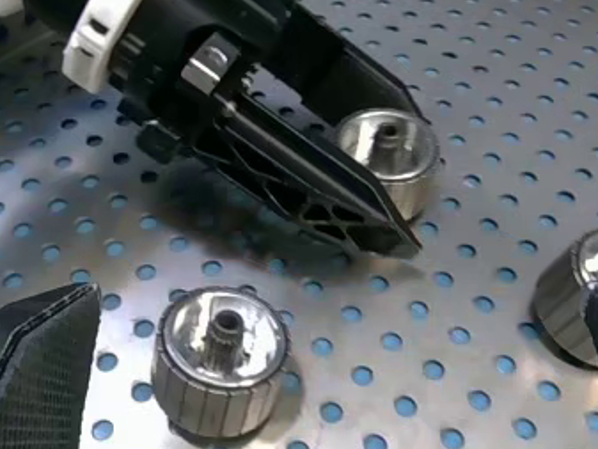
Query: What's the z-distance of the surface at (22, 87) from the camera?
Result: It's 11.0in away.
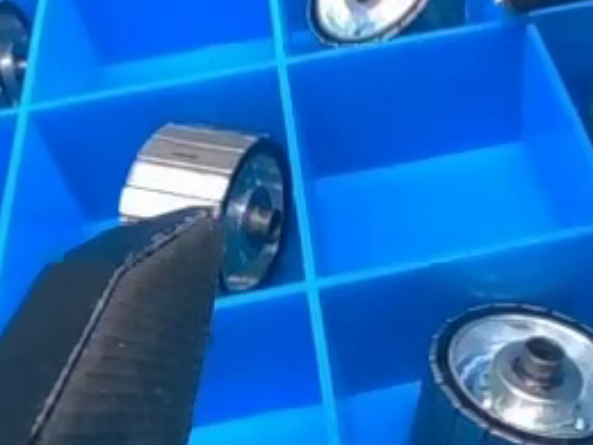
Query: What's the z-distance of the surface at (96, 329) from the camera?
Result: It's 2.9in away.
